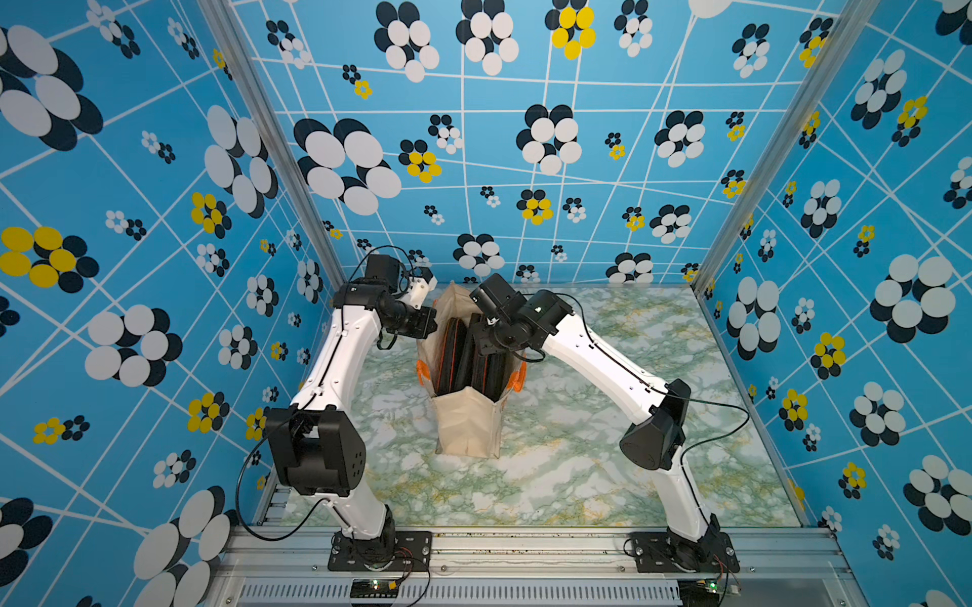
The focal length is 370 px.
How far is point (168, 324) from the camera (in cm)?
62.0
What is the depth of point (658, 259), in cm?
118.9
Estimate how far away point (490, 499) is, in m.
0.822
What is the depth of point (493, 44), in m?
0.763
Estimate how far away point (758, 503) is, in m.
0.813
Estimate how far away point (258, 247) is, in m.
0.858
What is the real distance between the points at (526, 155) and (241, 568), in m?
1.095
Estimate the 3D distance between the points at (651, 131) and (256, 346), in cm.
105.2
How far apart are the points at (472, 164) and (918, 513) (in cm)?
110.1
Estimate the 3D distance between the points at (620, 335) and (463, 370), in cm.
51.9
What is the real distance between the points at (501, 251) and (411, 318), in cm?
52.4
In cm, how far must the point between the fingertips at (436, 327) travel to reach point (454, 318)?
9.0
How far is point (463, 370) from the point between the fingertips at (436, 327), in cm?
11.5
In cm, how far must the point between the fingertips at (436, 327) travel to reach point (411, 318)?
12.3
